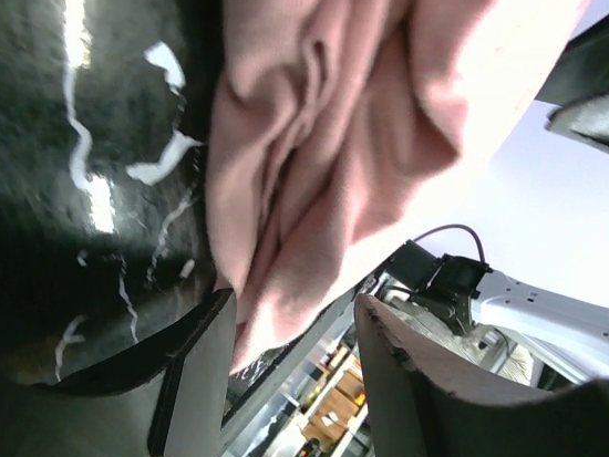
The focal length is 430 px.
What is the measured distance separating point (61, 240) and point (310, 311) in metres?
0.084

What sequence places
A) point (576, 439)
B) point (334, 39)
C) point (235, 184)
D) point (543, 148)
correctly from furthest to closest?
point (543, 148)
point (235, 184)
point (334, 39)
point (576, 439)

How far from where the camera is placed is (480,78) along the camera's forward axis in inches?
3.32

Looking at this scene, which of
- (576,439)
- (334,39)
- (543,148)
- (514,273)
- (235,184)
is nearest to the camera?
(576,439)

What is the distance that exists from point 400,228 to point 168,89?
0.219 ft

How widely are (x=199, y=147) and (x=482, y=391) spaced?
0.074m

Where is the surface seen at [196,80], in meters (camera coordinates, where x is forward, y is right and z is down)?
(0.083, -0.021, -0.028)

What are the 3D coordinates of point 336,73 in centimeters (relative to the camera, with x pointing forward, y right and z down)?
(8.2, 0.6, -2.9)

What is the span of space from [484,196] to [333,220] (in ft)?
2.656

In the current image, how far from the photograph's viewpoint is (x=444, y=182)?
0.096 m

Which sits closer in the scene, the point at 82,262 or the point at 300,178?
the point at 82,262

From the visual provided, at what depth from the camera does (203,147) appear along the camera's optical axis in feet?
0.323

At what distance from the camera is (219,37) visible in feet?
0.267

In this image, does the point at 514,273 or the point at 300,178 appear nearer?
the point at 300,178

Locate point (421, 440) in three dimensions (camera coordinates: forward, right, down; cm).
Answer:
(7.1, 2.0, 3.6)

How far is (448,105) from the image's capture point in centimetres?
8.3

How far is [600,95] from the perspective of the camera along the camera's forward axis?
226 millimetres

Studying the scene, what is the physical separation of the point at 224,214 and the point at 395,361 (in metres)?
0.054

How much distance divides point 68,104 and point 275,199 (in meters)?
0.063

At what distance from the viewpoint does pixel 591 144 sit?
0.243m

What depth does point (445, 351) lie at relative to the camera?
0.308ft

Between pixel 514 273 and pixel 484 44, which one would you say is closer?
pixel 484 44

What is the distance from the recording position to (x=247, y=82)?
0.263 feet
